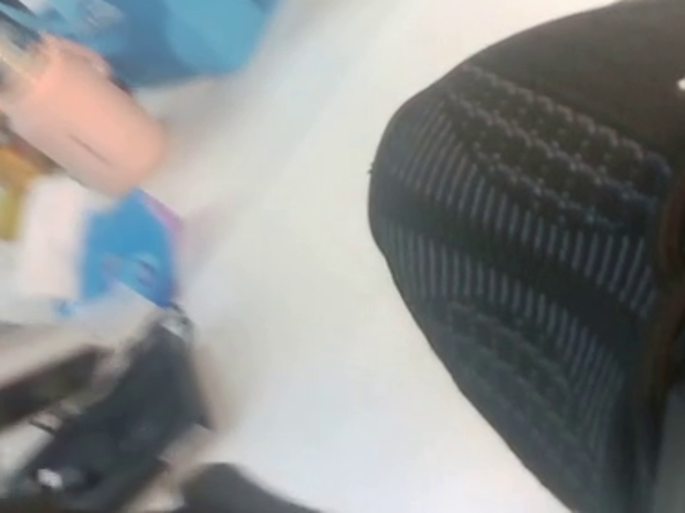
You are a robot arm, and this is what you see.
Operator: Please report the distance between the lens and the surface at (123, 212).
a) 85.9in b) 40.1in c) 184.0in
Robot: b)
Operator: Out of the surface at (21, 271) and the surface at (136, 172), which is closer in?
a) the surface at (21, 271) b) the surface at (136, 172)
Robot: a)
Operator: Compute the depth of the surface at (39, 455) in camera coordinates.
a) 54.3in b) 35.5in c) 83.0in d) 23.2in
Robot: b)
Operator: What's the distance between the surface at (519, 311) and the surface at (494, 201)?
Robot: 0.6in
